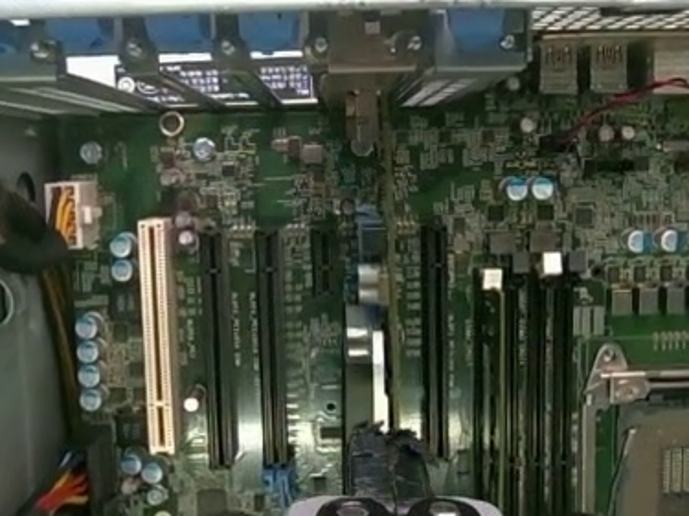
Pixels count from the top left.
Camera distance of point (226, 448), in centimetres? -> 27.6 cm
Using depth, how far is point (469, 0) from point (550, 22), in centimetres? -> 11.4 cm
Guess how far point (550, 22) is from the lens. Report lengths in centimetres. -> 21.7 cm
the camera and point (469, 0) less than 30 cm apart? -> yes
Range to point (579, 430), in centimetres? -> 28.0 cm
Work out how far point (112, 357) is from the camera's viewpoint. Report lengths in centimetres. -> 27.4 cm
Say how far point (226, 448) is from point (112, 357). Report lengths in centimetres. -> 5.5 cm
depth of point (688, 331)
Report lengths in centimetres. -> 27.7 cm
